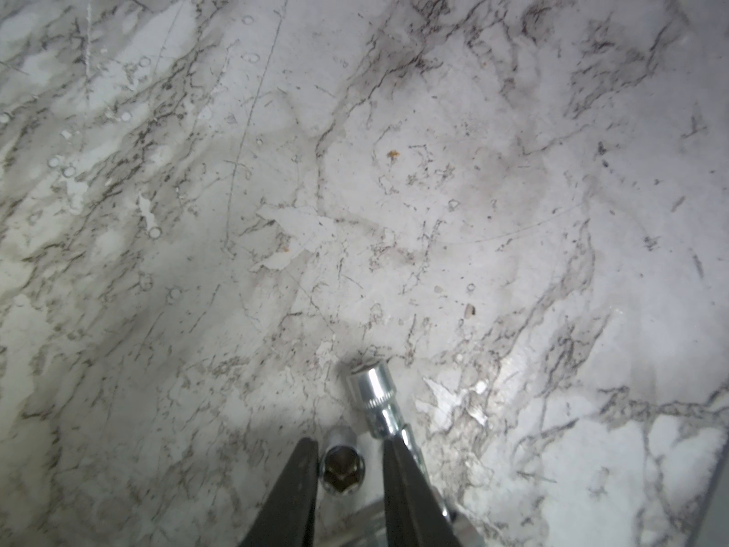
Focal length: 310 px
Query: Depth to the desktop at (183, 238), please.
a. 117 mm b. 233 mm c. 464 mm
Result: a.
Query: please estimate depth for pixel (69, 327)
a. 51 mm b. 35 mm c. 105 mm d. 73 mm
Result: c.
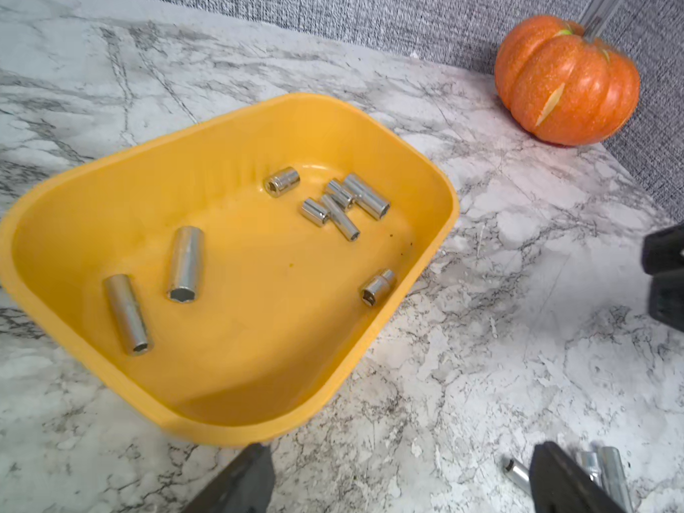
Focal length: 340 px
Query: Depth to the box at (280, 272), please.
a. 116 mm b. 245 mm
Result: b.
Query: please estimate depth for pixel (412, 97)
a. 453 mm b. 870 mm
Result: a.
